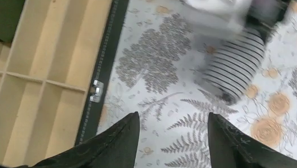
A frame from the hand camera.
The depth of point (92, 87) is 30.9 cm.
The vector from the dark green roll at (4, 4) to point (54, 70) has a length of 11.8 cm.
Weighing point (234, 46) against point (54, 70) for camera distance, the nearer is point (234, 46).
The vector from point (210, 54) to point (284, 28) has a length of 11.0 cm.
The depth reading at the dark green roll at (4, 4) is 35.3 cm.
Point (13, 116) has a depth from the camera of 36.4 cm.
